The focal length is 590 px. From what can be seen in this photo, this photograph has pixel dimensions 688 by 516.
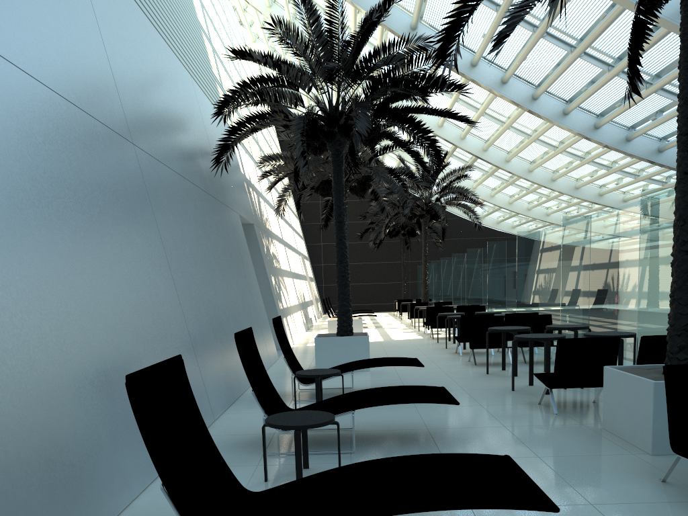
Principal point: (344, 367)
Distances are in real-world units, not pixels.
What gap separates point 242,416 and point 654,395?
14.7ft

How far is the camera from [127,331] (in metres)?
5.08

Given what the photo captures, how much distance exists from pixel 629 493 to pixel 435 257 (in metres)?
32.1

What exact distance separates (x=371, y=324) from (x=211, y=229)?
1530 cm

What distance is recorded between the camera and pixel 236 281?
10.6 meters

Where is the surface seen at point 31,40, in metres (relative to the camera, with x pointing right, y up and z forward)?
(-2.47, 2.58, 4.63)

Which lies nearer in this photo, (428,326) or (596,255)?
(596,255)

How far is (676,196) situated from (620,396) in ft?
6.24

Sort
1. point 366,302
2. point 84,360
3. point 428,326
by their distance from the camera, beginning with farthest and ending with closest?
point 366,302 → point 428,326 → point 84,360

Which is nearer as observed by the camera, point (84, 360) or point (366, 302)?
point (84, 360)

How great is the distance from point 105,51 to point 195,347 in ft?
11.1

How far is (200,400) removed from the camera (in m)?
6.64

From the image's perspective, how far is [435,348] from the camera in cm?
1423

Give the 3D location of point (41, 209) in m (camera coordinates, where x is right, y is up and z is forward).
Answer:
(-2.12, 1.10, 4.10)

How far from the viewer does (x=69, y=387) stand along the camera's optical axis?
387cm

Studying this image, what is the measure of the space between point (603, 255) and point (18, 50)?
875 cm

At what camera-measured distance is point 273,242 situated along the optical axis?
1816 cm

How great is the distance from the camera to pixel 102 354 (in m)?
4.47

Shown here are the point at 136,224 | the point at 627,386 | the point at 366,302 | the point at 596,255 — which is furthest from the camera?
the point at 366,302

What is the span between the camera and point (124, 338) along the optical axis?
4.96 meters

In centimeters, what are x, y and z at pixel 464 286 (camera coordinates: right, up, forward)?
(447, 298, 2170)

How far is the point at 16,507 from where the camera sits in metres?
3.04

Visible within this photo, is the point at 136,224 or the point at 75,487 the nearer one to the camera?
the point at 75,487
